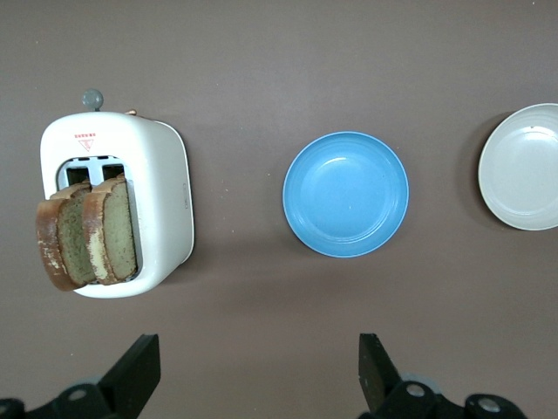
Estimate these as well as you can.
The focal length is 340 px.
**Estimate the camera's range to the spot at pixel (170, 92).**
52.5 centimetres

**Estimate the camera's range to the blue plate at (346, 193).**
54.7 centimetres

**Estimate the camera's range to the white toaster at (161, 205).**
41.2 centimetres

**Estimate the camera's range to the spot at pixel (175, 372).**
59.9 centimetres

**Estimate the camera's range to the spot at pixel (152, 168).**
39.6 centimetres

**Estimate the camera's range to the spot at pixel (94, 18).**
50.7 centimetres

